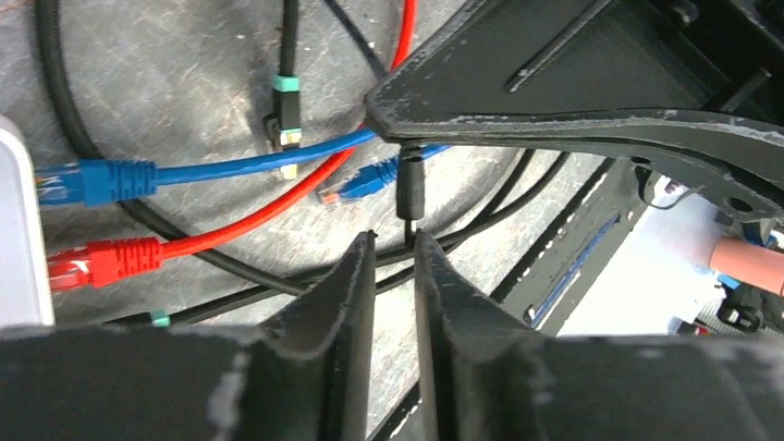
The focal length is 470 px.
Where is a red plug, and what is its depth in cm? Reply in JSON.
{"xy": [106, 261], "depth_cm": 15.3}
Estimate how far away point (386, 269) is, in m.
0.27
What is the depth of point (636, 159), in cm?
14.2
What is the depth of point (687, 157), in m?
0.13
